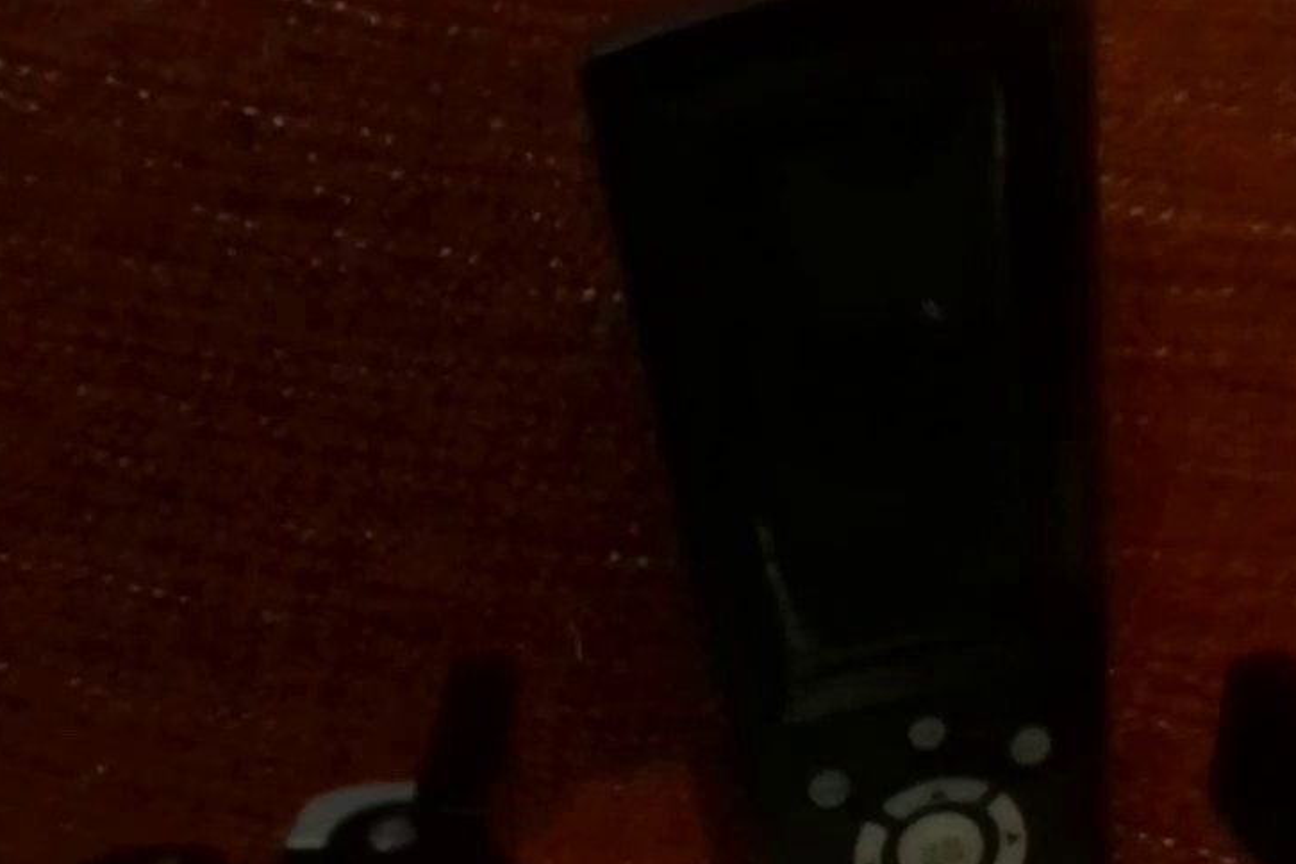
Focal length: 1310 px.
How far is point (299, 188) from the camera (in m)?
0.205
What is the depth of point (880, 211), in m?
0.153
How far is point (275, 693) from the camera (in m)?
0.219
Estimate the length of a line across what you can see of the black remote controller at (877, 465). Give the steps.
Actual size ≈ 5.5 cm
Endpoints: (670, 470), (1099, 461)
Size in the image = √((1099 - 670)² + (470 - 461)²) = 429 px
